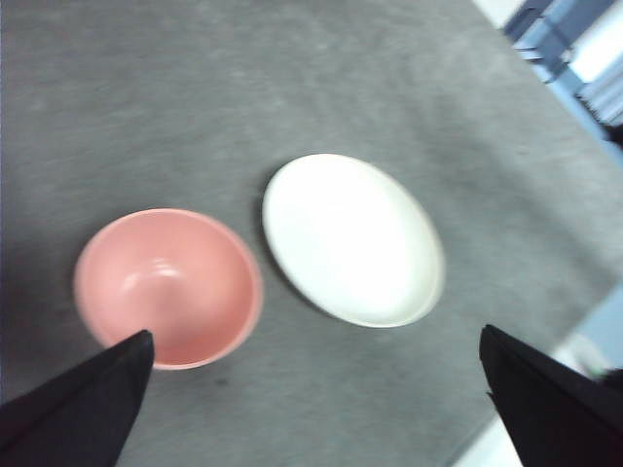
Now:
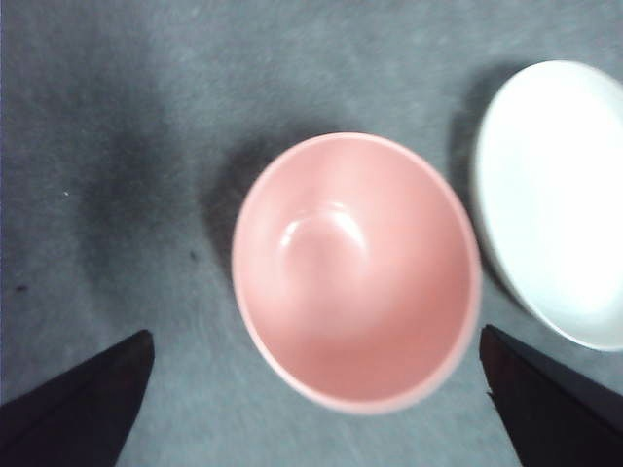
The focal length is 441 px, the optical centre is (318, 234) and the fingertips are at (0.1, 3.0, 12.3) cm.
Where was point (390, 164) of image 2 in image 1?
[191, 227]
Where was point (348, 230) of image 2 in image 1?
[173, 276]
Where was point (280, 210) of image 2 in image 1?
[117, 267]
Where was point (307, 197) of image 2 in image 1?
[137, 256]
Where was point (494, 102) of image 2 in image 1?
[273, 183]
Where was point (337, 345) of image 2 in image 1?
[173, 349]
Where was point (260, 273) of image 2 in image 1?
[108, 310]
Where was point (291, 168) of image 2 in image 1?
[117, 236]
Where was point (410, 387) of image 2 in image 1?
[219, 352]
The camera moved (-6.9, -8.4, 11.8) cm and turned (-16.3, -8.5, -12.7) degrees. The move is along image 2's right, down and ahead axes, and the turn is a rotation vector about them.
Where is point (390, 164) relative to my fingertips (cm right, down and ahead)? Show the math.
Match in image 1: (191, 227)
Lens distortion: small
Corrected for the turn = (191, 227) rotated by (16.3, 8.5, 12.7) degrees = (273, 79)
Disparity in x = 273 - 390 = -117 px
Pixels from centre = 273 - 318 = -45 px
Depth = (focal length * move right - pixels from centre * move ahead) / disparity = (441 * (-6.9) - (-45) * 11.8) / (-117) = (-3042.9 - (-531)) / (-117) = -2511.9 / (-117) = 21.5 cm
Right of the camera = (x - centre x) * depth / focal length = (390 - 318) * 21.5 / 441 = 3.5 cm
Down from the camera = (y - centre y) * depth / focal length = (164 - 234) * 21.5 / 441 = -3.4 cm
From the fingertips = (right, down, depth) - fingertips = (3.5, -3.4, 21.5) - (0.1, 3.0, 12.3) = (3.4, -6.4, 9.2) cm
Between the fingers? no
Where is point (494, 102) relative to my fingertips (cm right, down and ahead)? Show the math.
Match in image 1: (273, 183)
Lens distortion: small
Corrected for the turn = (273, 183) rotated by (16.3, 8.5, 12.7) degrees = (366, 47)
Disparity in x = 366 - 494 = -128 px
Pixels from centre = 366 - 318 = 48 px
Depth = (focal length * move right - pixels from centre * move ahead) / disparity = (441 * (-6.9) - 48 * 11.8) / (-128) = (-3042.9 - 566.4) / (-128) = -3609.3 / (-128) = 28.2 cm
Right of the camera = (x - centre x) * depth / focal length = (494 - 318) * 28.2 / 441 = 11.3 cm
Down from the camera = (y - centre y) * depth / focal length = (102 - 234) * 28.2 / 441 = -8.4 cm
From the fingertips = (right, down, depth) - fingertips = (11.3, -8.4, 28.2) - (0.1, 3.0, 12.3) = (11.2, -11.4, 15.9) cm
Between the fingers? no
